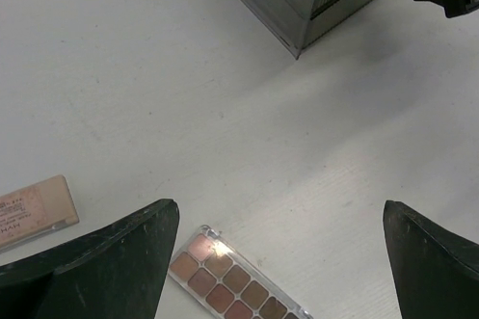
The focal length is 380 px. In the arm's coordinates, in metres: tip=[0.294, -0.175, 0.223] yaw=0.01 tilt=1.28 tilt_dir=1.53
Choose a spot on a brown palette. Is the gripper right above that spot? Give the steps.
Brown palette: pixel (239, 296)
Going straight down, the gripper lands at: (250, 271)
Gap right in the image ≈ -0.009 m
Gap up in the image ≈ -0.022 m
Image right, in the arm's axes = (cos(yaw), sin(yaw)) = (cos(0.01), sin(0.01)) = (1.000, 0.010)
Image up, in the arm's axes = (-sin(yaw), cos(yaw)) = (-0.010, 1.000)
Move = gap right · image right + gap up · image up = -0.009 · (1.000, 0.010) + (-0.022) · (-0.010, 1.000) = (-0.009, -0.022) m
Target = tip + move = (0.294, -0.175) + (-0.009, -0.022) = (0.285, -0.197) m
Distance to move = √((-0.009)² + (-0.022)²) = 0.024 m
Lined up (within 0.02 m)? 0.024 ≥ 0.02, so no
